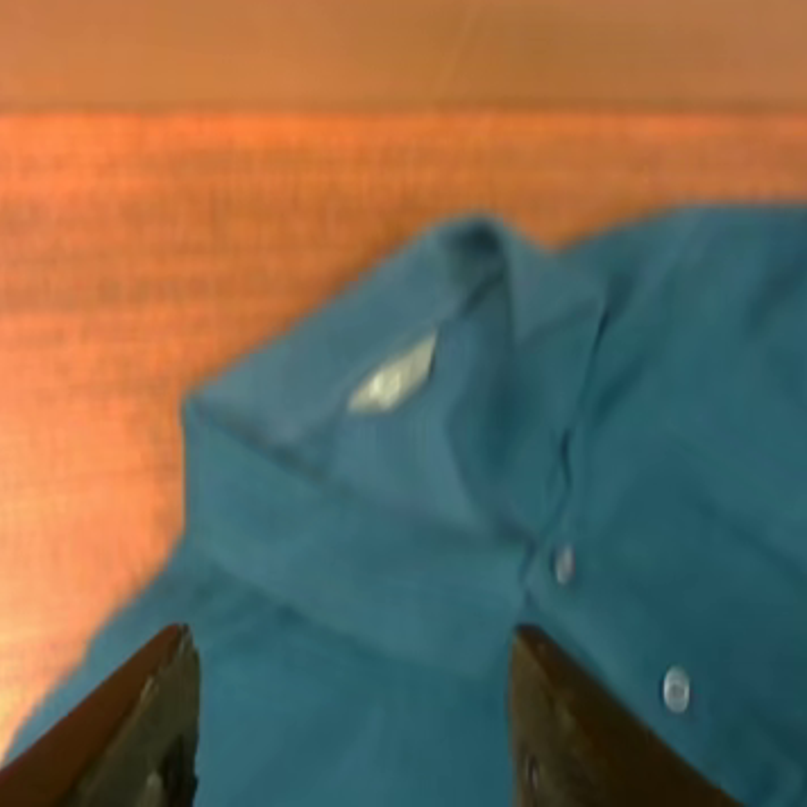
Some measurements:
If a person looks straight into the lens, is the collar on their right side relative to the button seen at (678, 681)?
yes
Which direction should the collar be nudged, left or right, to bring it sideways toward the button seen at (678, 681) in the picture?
right
